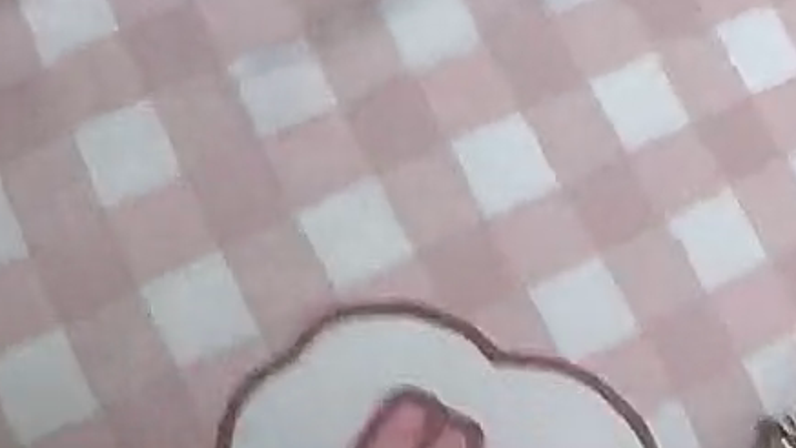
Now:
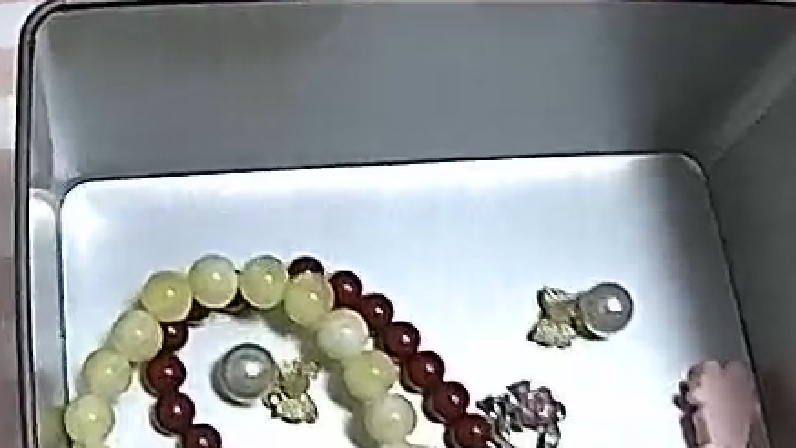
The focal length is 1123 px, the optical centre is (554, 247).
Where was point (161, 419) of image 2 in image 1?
out of view
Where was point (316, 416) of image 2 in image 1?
out of view
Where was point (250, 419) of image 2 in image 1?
out of view
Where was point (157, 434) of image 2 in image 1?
out of view
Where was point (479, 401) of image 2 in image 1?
out of view
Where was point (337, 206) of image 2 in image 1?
out of view
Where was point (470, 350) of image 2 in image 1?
out of view
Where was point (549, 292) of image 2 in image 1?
out of view
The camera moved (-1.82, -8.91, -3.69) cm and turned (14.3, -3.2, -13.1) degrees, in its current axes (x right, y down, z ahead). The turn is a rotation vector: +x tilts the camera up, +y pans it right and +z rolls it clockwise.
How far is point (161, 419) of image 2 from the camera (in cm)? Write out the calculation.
Same point in image 1: out of view, so can't triangulate
Depth by eye ≈ 19.7 cm
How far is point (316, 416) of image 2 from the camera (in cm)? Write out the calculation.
Same point in image 1: out of view, so can't triangulate
Depth by eye ≈ 20.8 cm
